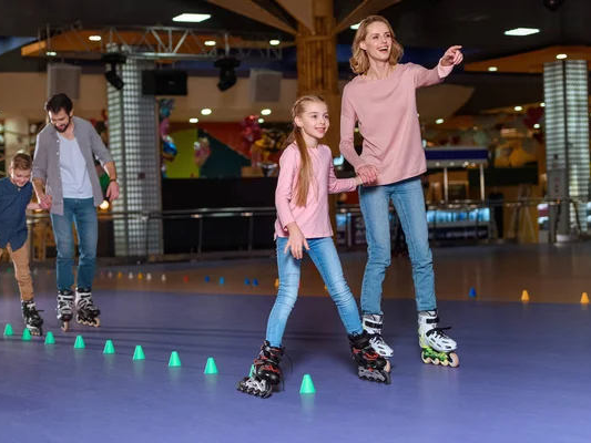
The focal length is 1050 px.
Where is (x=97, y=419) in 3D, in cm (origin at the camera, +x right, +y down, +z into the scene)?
(-72, 71, 378)

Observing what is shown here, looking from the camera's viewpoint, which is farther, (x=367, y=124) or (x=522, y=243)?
(x=522, y=243)

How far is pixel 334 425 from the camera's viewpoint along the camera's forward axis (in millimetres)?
3487

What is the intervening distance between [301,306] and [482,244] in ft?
39.6

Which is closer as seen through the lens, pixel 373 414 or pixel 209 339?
pixel 373 414

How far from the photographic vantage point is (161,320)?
7.23 metres

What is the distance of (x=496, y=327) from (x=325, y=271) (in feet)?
6.52

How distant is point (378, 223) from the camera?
4712 millimetres

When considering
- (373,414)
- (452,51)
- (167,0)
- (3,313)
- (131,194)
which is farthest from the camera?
(131,194)

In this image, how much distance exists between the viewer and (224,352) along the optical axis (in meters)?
5.41

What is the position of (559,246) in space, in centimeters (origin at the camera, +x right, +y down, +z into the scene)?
(431, 41, 1716)

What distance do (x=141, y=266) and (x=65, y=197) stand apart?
9361mm

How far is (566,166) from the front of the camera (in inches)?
797

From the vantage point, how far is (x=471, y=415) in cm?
355

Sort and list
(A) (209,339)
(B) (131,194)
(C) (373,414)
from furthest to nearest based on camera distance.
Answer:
(B) (131,194) > (A) (209,339) > (C) (373,414)

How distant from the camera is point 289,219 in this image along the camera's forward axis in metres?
4.24

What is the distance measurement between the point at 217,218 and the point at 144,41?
413cm

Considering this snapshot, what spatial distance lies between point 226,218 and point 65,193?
47.2 ft

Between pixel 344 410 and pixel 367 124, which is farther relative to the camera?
pixel 367 124

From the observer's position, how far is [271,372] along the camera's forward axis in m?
4.13

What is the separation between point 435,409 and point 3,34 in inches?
559

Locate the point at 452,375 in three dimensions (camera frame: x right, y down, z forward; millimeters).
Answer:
(657, 645, 4377)

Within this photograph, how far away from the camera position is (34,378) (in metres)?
4.84
